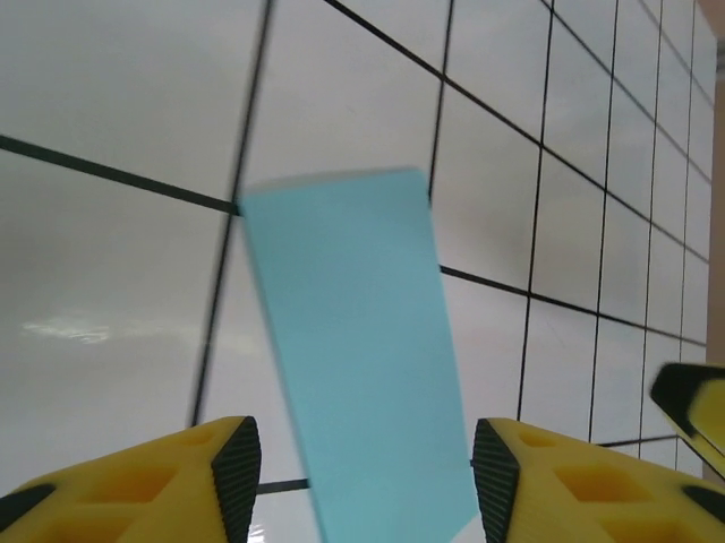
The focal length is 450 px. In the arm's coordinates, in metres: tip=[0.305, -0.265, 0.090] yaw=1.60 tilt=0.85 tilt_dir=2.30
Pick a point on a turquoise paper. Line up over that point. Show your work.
Turquoise paper: pixel (343, 248)
Going straight down, the gripper lands at: (212, 380)
Gap right in the image ≈ 0.055 m
Gap up in the image ≈ 0.049 m
Image right, in the arm's axes = (cos(yaw), sin(yaw)) = (cos(1.60), sin(1.60)) = (-0.029, 1.000)
Image up, in the arm's axes = (-sin(yaw), cos(yaw)) = (-1.000, -0.029)
Move = gap right · image right + gap up · image up = 0.055 · (-0.029, 1.000) + 0.049 · (-1.000, -0.029) = (-0.051, 0.054) m
Goal = tip + move = (0.305, -0.265) + (-0.051, 0.054) = (0.254, -0.211) m
Length of the move = √((-0.051)² + 0.054²) = 0.074 m
Lined up before moving (within 0.02 m)? 0.074 ≥ 0.02, so no
